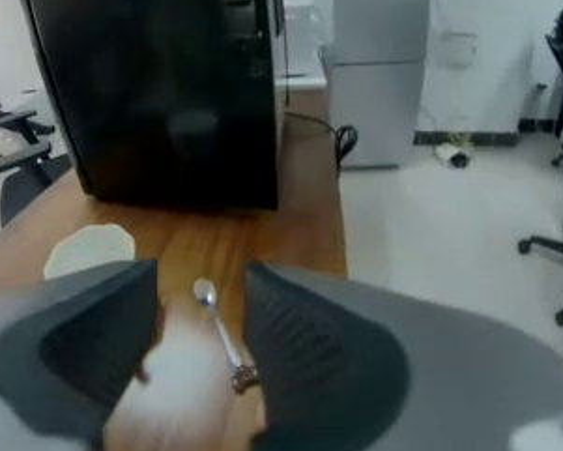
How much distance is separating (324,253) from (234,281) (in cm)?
12.5

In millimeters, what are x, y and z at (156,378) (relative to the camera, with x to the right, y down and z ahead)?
(-117, 167, 276)

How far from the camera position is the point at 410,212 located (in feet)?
4.97

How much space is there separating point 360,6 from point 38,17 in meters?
1.38

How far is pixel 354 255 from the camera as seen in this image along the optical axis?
1.33m

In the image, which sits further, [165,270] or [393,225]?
[393,225]

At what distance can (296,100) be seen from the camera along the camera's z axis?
31.95 inches

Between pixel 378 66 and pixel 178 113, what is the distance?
53.71 inches

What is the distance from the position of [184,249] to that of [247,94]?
23.8 cm

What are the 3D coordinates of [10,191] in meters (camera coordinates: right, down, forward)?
(-1.186, -0.057, 0.897)

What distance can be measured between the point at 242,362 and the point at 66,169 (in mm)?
1150

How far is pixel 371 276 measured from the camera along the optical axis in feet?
4.11

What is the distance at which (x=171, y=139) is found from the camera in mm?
357

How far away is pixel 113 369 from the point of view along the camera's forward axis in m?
0.09

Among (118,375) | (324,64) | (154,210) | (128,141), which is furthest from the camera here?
(324,64)

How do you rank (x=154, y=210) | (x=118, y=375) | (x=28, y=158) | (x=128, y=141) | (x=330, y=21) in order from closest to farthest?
(x=118, y=375) → (x=128, y=141) → (x=154, y=210) → (x=28, y=158) → (x=330, y=21)

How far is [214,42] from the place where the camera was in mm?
261

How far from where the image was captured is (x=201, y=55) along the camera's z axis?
27.1cm

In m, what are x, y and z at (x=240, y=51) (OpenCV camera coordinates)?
(-0.038, -0.189, 0.269)

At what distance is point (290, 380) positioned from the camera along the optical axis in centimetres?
10.4

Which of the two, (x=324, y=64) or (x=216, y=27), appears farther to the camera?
(x=324, y=64)

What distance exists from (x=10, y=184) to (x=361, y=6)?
1920 mm

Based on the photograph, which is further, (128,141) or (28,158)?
(28,158)
